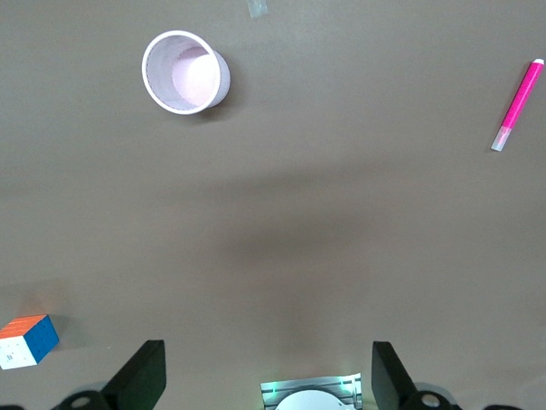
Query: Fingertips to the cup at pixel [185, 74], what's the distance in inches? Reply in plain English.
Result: 17.2 in, roughly.
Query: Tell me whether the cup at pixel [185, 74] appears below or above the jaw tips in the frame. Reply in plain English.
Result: The cup at pixel [185, 74] appears above the jaw tips in the frame.
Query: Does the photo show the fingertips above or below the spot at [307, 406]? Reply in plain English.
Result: The fingertips appear above the spot at [307, 406] in the photo.
